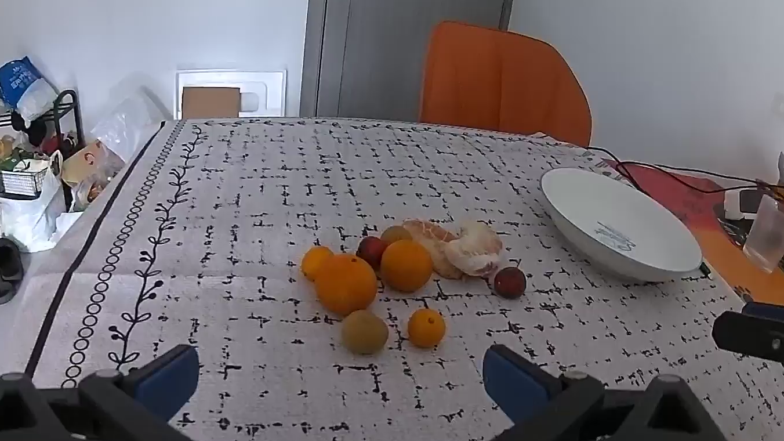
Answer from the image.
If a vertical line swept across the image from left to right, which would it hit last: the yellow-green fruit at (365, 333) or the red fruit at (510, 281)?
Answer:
the red fruit
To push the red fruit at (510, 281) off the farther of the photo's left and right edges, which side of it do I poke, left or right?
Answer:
right
